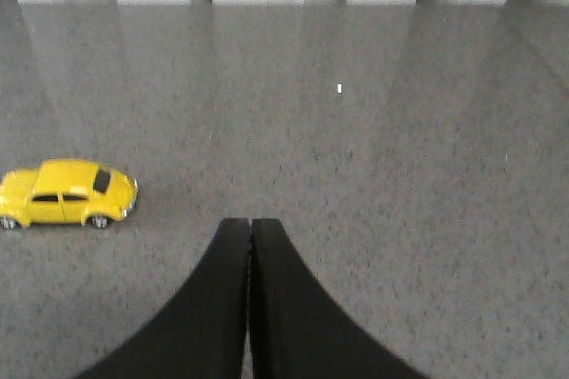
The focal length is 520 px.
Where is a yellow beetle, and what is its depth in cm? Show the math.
Position in the image: (69, 191)
Endpoints: (61, 159), (61, 222)
Size in pixels = 222 - 159 = 63 px
True size ≈ 4.9 cm
Distance from the camera = focal length · true size / size in pixels = 520 · 4.9 / 63 = 40.4 cm
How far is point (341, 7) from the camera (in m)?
0.709
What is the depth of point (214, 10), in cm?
70.6
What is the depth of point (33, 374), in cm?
31.9
